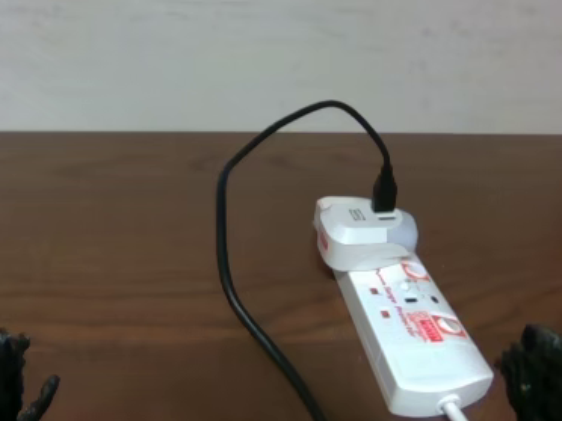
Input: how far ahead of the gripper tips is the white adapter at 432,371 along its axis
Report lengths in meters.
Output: 0.143
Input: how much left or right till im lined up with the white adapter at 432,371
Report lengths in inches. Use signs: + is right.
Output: 4.0
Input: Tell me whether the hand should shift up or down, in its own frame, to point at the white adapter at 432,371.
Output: down
